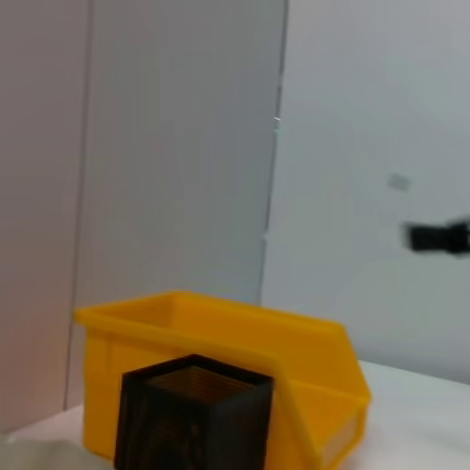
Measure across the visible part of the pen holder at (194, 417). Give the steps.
Real span ≈ 9.6 cm
Edges: (118, 421), (269, 421)
Apparent span = 269 - 118 = 151 px
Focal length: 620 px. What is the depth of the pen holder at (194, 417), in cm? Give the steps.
Depth = focal length · real span / apparent span = 620 · 9.6 / 151 = 39.4 cm
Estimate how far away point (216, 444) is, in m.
0.369
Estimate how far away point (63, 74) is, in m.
0.545
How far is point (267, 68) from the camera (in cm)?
88.8
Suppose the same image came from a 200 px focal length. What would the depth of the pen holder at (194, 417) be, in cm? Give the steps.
Depth = focal length · real span / apparent span = 200 · 9.6 / 151 = 12.7 cm
